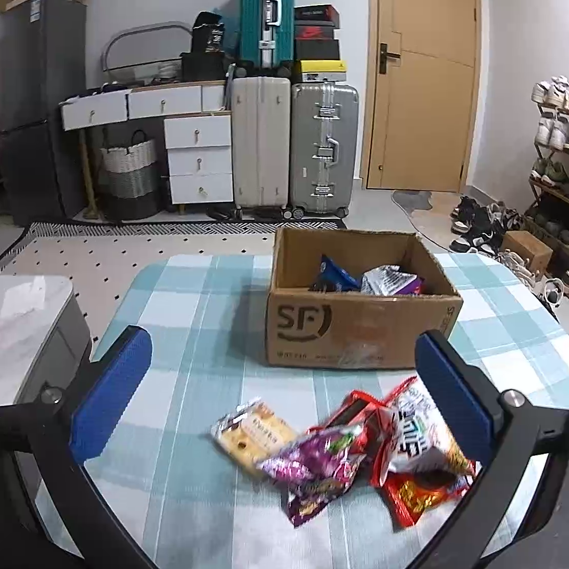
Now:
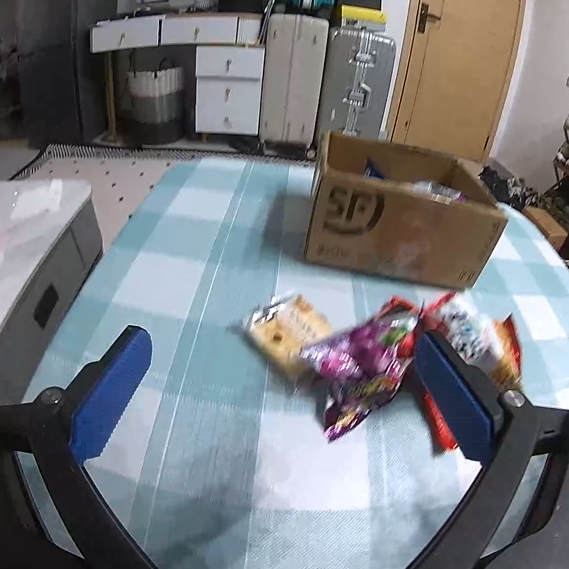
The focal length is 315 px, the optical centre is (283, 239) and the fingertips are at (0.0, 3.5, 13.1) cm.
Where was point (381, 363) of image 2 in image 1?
[328, 470]
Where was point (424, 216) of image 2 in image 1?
[374, 315]
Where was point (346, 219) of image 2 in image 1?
[298, 329]
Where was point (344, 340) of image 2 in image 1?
[295, 451]
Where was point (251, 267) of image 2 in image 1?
[219, 374]
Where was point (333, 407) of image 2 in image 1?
[295, 501]
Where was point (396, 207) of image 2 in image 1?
[344, 314]
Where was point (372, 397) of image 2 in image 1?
[326, 492]
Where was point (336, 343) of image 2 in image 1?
[287, 454]
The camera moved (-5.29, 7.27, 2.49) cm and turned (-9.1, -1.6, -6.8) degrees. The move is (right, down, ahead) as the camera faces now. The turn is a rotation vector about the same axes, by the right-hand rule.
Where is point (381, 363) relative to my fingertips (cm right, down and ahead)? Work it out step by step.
Same point in image 1: (328, 470)
Lens distortion: too large to triangulate
Depth ~ 22.8 cm
Right of the camera ~ 7.8 cm
Down from the camera ~ 9.9 cm
Offset = (right, down, depth) - fingertips = (7.8, 9.9, 22.8) - (0.0, 3.5, 13.1) = (7.8, 6.4, 9.7) cm
Is that point where the fingertips would close? no
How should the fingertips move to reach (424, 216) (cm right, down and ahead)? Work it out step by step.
Same point in image 1: (374, 315)
Lens distortion: too large to triangulate
Depth ~ 33.4 cm
Right of the camera ~ 16.2 cm
Down from the camera ~ -2.7 cm
Offset = (right, down, depth) - fingertips = (16.2, -2.7, 33.4) - (0.0, 3.5, 13.1) = (16.2, -6.2, 20.3) cm
Is that point where the fingertips would close? no
